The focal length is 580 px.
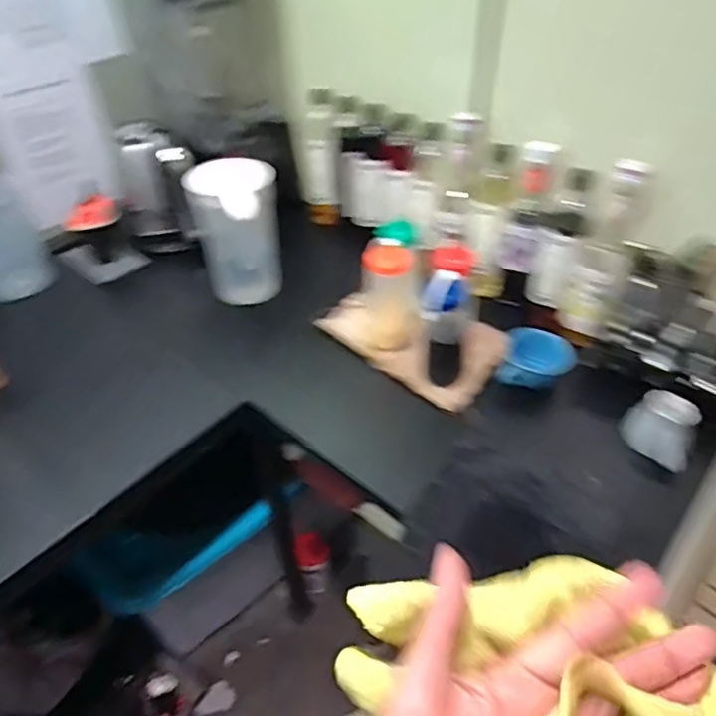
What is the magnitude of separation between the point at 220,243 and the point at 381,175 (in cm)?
35.0

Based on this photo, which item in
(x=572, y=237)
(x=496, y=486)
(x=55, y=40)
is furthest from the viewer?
(x=55, y=40)

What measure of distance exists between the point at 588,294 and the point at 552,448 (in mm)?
277

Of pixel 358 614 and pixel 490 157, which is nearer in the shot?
pixel 358 614

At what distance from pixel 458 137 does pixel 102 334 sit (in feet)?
2.454

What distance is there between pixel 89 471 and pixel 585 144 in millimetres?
903

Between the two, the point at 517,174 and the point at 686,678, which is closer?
the point at 686,678

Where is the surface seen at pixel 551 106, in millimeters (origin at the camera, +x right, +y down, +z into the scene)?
(300, -389, 902)

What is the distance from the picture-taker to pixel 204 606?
150.0 centimetres

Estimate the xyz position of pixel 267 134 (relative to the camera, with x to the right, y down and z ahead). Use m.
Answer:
(-0.194, -0.475, 1.238)

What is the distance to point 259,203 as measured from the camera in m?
0.939

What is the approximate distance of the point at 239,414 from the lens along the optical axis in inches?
38.01

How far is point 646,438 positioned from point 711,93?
0.484 meters

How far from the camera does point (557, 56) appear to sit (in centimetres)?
85.5

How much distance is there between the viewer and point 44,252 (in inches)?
47.10

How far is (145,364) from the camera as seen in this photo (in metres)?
1.072

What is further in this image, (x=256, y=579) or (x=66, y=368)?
(x=256, y=579)

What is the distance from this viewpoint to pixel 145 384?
103.5 centimetres

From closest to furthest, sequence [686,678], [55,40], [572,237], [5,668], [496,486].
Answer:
[686,678]
[496,486]
[572,237]
[55,40]
[5,668]

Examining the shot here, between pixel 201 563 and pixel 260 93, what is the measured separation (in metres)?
0.993

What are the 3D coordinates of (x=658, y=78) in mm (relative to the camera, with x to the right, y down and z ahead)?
(424, -394, 819)

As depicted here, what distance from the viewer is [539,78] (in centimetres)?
88.2

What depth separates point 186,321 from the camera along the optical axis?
1145 mm
